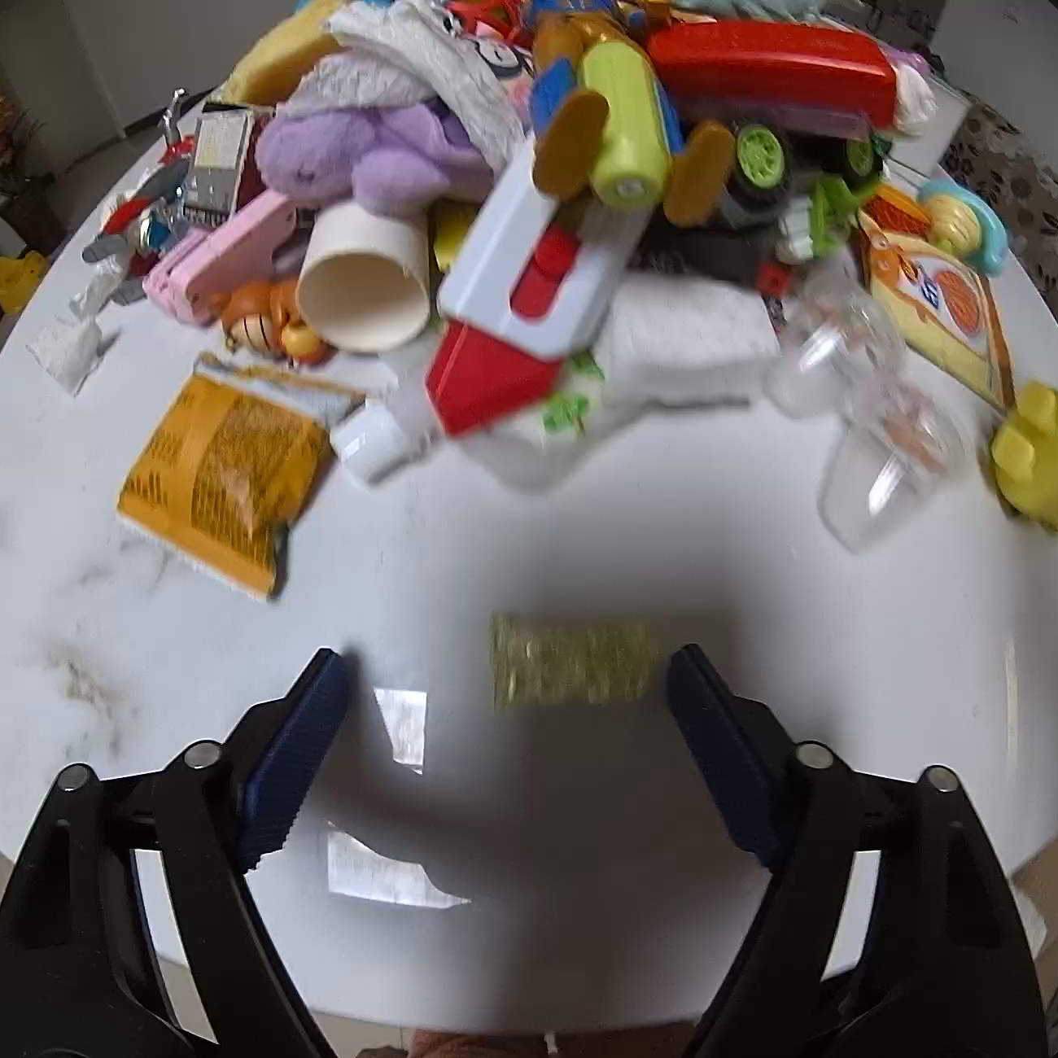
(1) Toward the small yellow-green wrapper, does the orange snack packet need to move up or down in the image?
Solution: down
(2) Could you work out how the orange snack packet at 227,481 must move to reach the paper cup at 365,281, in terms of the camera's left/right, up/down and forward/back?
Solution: right 1.4 inches; up 2.2 inches; forward 0.3 inches
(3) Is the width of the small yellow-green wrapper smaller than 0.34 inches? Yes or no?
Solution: no
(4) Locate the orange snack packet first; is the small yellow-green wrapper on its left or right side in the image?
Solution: right
